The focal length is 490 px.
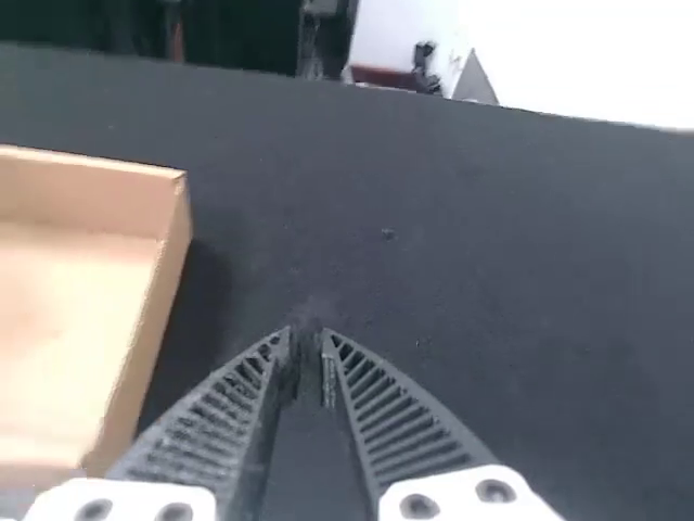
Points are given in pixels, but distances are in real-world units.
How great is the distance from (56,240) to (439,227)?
0.754 feet

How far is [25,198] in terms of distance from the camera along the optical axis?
0.265 m

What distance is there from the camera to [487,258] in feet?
1.040

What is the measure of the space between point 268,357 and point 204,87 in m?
0.315

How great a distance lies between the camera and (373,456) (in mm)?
88

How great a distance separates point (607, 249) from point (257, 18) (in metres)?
0.842

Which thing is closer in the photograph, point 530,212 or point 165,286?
point 165,286

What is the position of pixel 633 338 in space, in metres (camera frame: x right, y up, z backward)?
(0.176, -0.049, -0.297)

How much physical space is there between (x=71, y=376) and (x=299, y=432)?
0.363 ft

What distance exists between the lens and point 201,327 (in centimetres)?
26.0

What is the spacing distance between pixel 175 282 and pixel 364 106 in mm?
213

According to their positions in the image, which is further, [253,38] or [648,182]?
[253,38]

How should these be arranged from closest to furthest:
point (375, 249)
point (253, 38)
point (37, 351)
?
point (37, 351) → point (375, 249) → point (253, 38)

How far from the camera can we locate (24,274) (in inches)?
10.23

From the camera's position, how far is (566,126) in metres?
0.416

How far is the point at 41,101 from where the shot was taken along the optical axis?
1.122 ft

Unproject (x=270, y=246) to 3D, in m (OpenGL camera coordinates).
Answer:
(-0.042, 0.006, -0.298)

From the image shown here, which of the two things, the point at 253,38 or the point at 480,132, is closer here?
the point at 480,132

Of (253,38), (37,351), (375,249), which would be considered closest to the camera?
(37,351)

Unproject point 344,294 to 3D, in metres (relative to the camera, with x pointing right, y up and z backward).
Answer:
(0.002, -0.022, -0.285)

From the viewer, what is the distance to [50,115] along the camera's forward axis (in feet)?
1.102

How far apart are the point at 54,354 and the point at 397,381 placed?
199mm

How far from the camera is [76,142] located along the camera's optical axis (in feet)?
1.067
